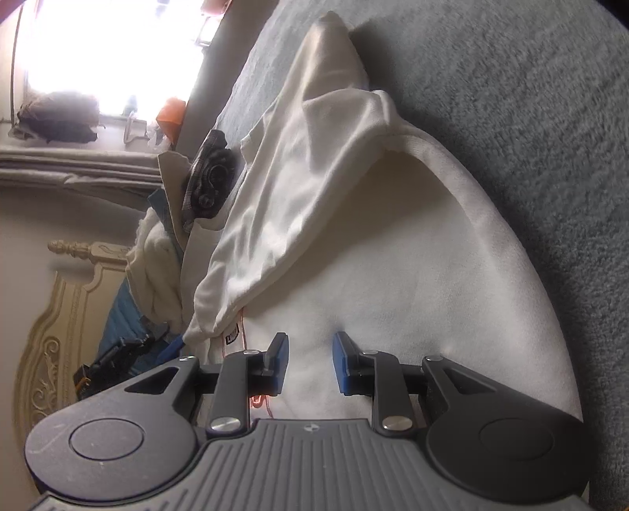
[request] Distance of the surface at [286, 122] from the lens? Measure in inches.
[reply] Around 9.7 in.
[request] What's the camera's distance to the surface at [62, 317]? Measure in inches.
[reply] Around 41.8 in.
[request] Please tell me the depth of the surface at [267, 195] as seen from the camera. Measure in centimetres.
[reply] Around 27.3 cm.
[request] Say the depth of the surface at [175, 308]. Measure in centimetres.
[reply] Around 55.4 cm.
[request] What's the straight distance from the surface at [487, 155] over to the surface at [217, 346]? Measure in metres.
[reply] Around 0.350 m.
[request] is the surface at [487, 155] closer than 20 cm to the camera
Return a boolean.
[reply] True
